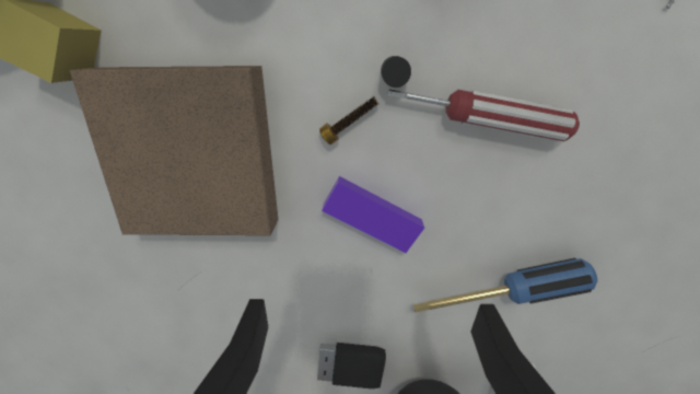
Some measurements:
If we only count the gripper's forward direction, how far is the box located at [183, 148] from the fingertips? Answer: 84 millimeters.
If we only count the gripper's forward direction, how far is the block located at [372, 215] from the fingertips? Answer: 84 millimeters.
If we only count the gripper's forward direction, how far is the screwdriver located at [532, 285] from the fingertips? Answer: 67 millimeters.
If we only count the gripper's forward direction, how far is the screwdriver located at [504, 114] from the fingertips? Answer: 86 millimeters.
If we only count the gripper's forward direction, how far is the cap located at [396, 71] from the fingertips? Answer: 94 millimeters.
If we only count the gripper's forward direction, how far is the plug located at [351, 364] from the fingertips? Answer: 64 millimeters.
